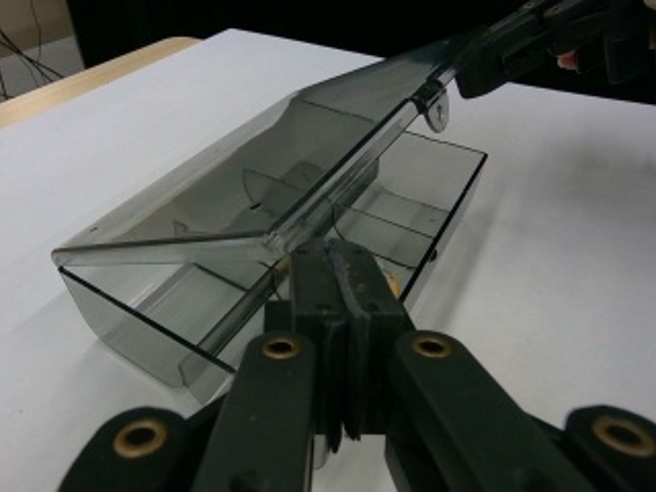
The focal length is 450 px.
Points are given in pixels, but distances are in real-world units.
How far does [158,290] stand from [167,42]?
1.550ft

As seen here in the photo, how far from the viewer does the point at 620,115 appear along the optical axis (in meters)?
0.402

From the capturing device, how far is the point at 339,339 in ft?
0.221

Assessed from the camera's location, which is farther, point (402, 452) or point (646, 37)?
point (646, 37)

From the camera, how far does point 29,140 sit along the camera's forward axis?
0.326 m

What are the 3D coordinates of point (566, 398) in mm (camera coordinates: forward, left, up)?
(191, -98, -63)

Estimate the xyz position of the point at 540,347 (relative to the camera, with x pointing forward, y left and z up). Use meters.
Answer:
(0.209, -0.096, -0.046)

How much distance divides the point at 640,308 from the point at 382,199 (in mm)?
144

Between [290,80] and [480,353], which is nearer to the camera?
[480,353]

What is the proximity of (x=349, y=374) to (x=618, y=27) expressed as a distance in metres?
0.219

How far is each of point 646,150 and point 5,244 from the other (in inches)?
17.65

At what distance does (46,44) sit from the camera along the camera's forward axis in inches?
56.58

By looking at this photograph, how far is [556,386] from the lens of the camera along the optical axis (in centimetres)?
19.5

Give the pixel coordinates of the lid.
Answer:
(247, 189)

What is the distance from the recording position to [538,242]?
0.874 ft

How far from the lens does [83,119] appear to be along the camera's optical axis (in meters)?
0.355

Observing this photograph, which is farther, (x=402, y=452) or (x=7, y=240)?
(x=7, y=240)

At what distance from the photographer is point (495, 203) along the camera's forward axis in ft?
0.962
